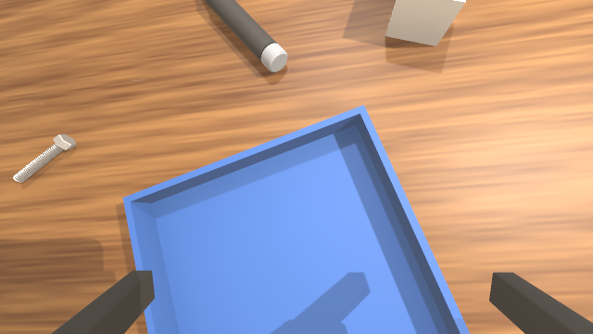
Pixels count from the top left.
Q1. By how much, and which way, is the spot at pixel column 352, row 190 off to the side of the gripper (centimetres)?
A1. right 2.2 cm

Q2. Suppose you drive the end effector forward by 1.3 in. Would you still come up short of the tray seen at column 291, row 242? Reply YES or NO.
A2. YES

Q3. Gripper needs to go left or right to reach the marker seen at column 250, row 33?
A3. left

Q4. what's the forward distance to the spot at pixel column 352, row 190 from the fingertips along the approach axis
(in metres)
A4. approx. 0.059 m

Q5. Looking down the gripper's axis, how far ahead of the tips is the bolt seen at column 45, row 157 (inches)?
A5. approx. 3.2 in

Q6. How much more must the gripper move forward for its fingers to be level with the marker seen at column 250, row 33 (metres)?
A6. approx. 0.086 m

